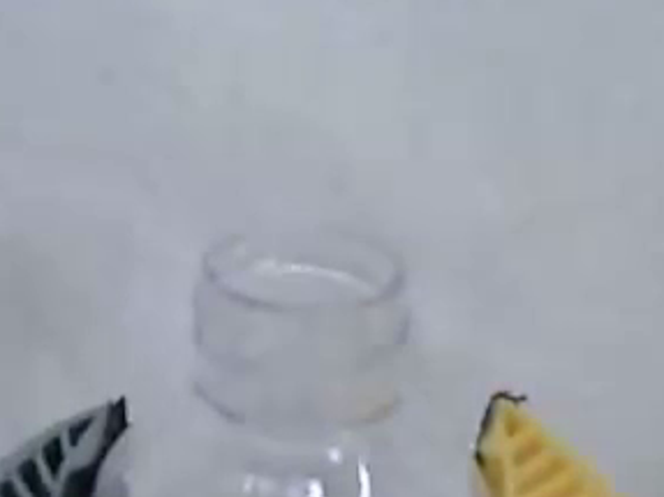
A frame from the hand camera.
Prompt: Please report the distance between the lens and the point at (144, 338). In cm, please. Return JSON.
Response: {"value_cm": 14.0}

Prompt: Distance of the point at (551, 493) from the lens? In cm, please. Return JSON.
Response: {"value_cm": 12.0}

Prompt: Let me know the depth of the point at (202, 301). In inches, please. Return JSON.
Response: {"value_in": 5.5}

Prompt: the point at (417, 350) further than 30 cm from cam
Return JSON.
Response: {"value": false}

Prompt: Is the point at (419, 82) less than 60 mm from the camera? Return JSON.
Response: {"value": false}

